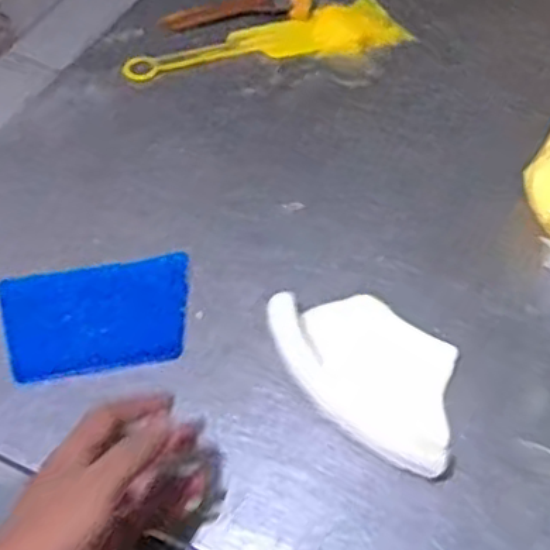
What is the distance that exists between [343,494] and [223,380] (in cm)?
11.4

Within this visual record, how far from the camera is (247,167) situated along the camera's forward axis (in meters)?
0.719

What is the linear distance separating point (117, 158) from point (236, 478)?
0.295m

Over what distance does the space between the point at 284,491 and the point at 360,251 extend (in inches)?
7.63

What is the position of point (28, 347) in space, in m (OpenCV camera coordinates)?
(-0.166, 0.049, 0.615)

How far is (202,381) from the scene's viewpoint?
0.597 m

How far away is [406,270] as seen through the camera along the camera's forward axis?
63.6cm

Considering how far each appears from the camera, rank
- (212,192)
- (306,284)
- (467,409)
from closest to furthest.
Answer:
(467,409) → (306,284) → (212,192)

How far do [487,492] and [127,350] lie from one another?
0.265 meters

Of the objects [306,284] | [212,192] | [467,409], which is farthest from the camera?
[212,192]

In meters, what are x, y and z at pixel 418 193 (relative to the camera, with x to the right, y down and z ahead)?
(0.118, -0.066, 0.681)

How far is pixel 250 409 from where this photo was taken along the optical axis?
0.582 metres

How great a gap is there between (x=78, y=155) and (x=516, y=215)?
35.9 centimetres

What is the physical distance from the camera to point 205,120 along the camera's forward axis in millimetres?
746

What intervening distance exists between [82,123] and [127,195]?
82 millimetres

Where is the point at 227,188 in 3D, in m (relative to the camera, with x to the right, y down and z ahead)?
(-0.037, -0.072, 0.707)

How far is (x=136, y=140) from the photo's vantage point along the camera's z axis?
72.8 centimetres

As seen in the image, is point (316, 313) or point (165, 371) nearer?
point (165, 371)

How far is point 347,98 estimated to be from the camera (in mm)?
748

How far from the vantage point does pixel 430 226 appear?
660 millimetres

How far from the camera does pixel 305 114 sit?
0.745 m

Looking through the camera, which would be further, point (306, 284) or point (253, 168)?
point (253, 168)

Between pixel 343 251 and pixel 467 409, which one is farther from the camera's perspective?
pixel 343 251
